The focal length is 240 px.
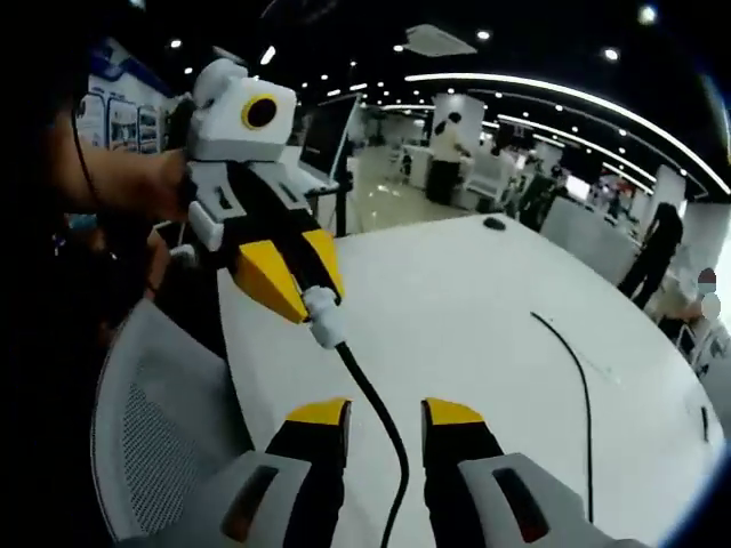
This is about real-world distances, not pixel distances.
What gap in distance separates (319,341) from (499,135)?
383.7cm

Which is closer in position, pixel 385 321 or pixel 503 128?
pixel 385 321

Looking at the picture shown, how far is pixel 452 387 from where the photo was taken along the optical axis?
0.311 meters

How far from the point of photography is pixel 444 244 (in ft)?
2.207

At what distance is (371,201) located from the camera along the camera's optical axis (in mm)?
3291

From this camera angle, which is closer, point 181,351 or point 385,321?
point 181,351

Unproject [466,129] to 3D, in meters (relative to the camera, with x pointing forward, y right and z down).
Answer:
(4.485, 2.088, -3.565)

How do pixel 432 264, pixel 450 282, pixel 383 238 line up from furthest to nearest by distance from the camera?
pixel 383 238 → pixel 432 264 → pixel 450 282

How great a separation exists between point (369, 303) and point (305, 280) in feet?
1.004

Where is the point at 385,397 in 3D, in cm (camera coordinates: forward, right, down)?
(29.3, 1.2, 15.1)

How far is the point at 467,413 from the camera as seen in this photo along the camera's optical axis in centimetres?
8.0

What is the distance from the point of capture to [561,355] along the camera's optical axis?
0.362 metres

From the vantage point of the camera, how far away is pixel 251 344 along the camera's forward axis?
0.334 meters

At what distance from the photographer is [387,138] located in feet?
16.662

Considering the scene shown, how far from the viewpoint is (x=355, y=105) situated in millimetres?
438

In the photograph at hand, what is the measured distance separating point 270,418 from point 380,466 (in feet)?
0.477

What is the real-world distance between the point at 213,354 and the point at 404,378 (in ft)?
0.940
